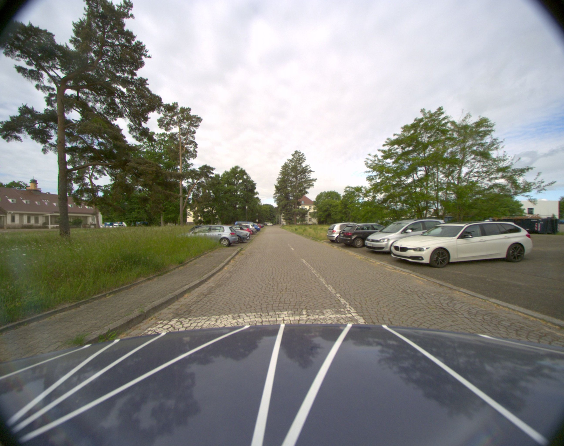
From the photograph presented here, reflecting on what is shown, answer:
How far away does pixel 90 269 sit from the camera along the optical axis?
4654mm

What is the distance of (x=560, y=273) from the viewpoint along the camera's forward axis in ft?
19.2

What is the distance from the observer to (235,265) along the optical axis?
8.26 m

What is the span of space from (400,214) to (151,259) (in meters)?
16.4

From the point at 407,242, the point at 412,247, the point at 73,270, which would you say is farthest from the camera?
the point at 407,242

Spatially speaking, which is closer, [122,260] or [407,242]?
[122,260]

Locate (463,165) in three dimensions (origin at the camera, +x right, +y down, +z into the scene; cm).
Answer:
(1459, -484, 1601)

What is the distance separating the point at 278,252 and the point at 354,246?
4.49 metres

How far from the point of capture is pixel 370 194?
56.9 ft

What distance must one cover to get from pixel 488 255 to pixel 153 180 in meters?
17.6

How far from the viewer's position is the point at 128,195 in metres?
14.6

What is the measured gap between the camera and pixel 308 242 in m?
16.6

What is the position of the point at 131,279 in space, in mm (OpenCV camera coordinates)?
(-3837, 1383, 5014)

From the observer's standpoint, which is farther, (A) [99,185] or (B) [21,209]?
(B) [21,209]

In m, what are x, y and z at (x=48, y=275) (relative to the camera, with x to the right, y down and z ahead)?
(-4.87, 1.05, 4.11)

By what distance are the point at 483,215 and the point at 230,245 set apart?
2185 cm

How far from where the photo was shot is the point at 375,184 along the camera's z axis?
19.7 meters

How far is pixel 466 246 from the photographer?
6504 millimetres

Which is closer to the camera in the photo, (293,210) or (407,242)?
(407,242)

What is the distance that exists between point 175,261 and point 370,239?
348 inches

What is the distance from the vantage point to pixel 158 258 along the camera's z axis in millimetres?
6782

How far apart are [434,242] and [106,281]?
965 centimetres

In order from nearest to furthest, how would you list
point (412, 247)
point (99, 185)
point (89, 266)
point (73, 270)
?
point (73, 270) < point (89, 266) < point (412, 247) < point (99, 185)
